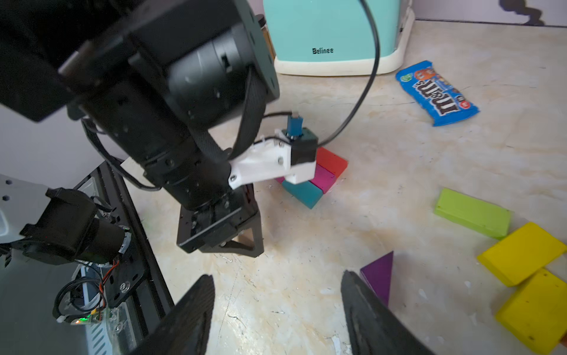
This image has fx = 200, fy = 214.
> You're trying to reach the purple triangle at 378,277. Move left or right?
right
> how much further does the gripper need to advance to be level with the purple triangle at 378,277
roughly 0.077 m
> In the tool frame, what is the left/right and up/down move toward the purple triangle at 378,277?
0.105 m to the right and 0.097 m down
